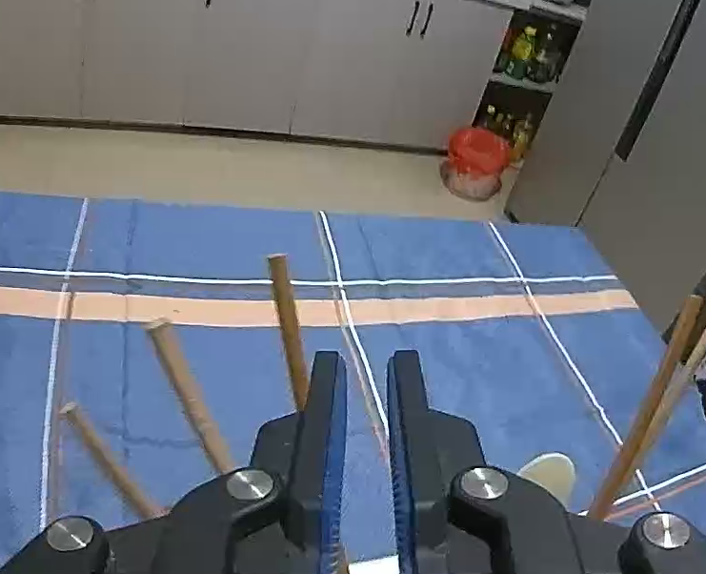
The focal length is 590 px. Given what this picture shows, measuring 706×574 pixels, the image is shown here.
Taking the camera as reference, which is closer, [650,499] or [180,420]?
[180,420]

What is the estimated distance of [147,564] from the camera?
0.226 feet

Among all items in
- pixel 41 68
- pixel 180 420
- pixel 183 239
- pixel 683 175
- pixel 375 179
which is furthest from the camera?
pixel 375 179

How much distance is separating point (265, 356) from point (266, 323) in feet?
0.10

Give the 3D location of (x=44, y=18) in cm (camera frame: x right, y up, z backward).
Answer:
(-105.1, 86.6, -161.8)

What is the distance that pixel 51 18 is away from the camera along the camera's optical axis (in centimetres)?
162.6

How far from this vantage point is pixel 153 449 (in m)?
0.33

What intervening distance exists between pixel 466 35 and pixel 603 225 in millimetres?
935

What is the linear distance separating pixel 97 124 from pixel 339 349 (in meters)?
1.92

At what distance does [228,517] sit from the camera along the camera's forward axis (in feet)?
0.25

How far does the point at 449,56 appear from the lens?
6.988 feet

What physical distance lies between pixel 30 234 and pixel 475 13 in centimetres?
202.5

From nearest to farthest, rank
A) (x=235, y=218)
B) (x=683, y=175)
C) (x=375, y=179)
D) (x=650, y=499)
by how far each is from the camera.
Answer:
1. (x=650, y=499)
2. (x=235, y=218)
3. (x=683, y=175)
4. (x=375, y=179)

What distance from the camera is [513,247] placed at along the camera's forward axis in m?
0.59

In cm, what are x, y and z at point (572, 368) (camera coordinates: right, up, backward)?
(18.6, -7.3, -47.3)

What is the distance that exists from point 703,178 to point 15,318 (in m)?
1.54

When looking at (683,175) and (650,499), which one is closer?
(650,499)

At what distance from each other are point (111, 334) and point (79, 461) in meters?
0.10

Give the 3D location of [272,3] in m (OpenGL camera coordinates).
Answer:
(-0.280, 0.959, -1.819)

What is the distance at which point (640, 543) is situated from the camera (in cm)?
6.6

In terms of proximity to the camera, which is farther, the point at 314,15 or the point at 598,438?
the point at 314,15

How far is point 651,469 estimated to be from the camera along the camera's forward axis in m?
0.40

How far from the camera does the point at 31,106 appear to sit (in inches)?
71.91
